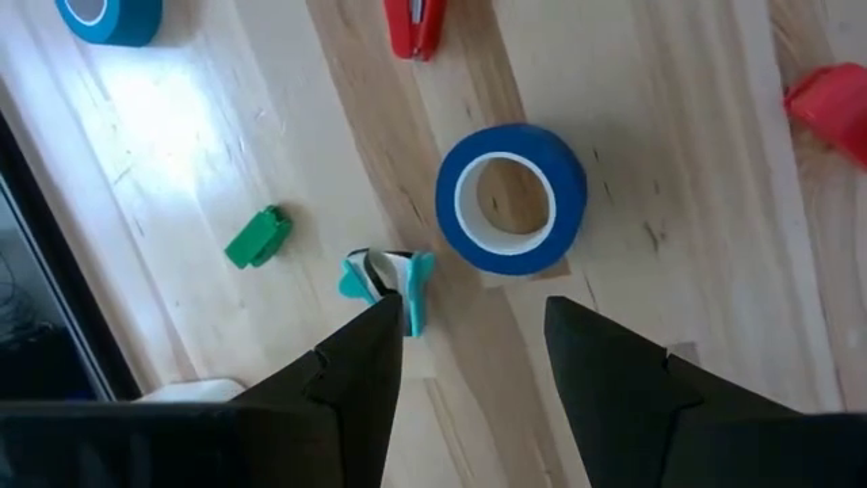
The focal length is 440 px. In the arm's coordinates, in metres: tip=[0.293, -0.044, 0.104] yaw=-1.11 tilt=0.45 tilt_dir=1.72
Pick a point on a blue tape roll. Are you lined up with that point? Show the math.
Blue tape roll: at (516, 255)
Where the gripper would land: (543, 256)
Offset right in the picture ≈ -0.011 m
Offset up in the picture ≈ 0.000 m
Picture right, in the arm's axes = (cos(yaw), sin(yaw)) = (cos(-1.11), sin(-1.11)) = (0.445, -0.896)
Picture up, in the arm's axes = (-sin(yaw), cos(yaw)) = (0.896, 0.445)
Move = offset right × picture right + offset up × picture up = -0.011 × (0.445, -0.896) + 0.000 × (0.896, 0.445) = (-0.005, 0.010) m
Target = tip + move = (0.293, -0.044) + (-0.005, 0.010) = (0.288, -0.034) m
Length of the move = √((-0.005)² + 0.010²) = 0.011 m
Lined up (within 0.02 m)? 0.011 < 0.02, so yes
